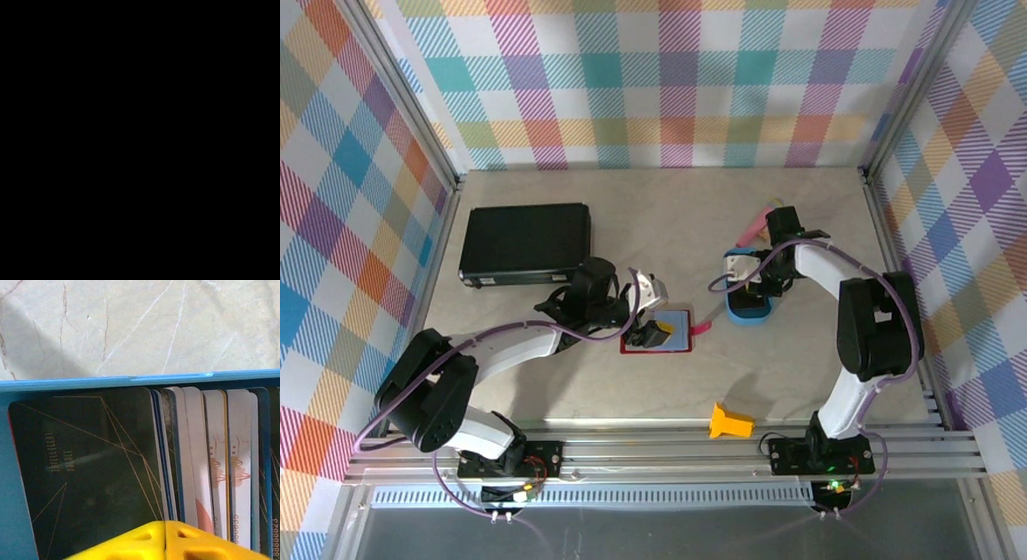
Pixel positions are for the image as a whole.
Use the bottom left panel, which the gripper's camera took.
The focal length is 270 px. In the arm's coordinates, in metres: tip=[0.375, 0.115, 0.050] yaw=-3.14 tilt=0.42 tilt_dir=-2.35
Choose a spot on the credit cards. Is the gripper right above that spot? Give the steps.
Credit cards: at (219, 476)
Going straight down, the gripper lands at: (156, 523)
Error right in the picture ≈ 0.024 m
Error up in the picture ≈ 0.017 m
Picture right, in the arm's axes = (cos(yaw), sin(yaw)) = (cos(-3.14), sin(-3.14)) = (-1.000, -0.002)
Picture up, in the arm's axes = (-sin(yaw), cos(yaw)) = (0.002, -1.000)
Move = error right × picture right + error up × picture up = 0.024 × (-1.000, -0.002) + 0.017 × (0.002, -1.000) = (-0.024, -0.017) m
Goal = tip + move = (0.375, 0.115) + (-0.024, -0.017) = (0.351, 0.098) m
Distance to move = √((-0.024)² + (-0.017)²) = 0.029 m
Lined up (within 0.02 m)? 0.029 ≥ 0.02, so no
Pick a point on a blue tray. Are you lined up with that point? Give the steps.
Blue tray: at (151, 383)
Going straight down, the gripper lands at: (156, 523)
Error right in the picture ≈ -0.005 m
Error up in the picture ≈ 0.052 m
Picture right, in the arm's axes = (cos(yaw), sin(yaw)) = (cos(-3.14), sin(-3.14)) = (-1.000, -0.002)
Picture up, in the arm's axes = (-sin(yaw), cos(yaw)) = (0.002, -1.000)
Move = error right × picture right + error up × picture up = -0.005 × (-1.000, -0.002) + 0.052 × (0.002, -1.000) = (0.005, -0.052) m
Goal = tip + move = (0.375, 0.115) + (0.005, -0.052) = (0.380, 0.063) m
Distance to move = √(0.005² + (-0.052)²) = 0.052 m
Lined up (within 0.02 m)? 0.052 ≥ 0.02, so no
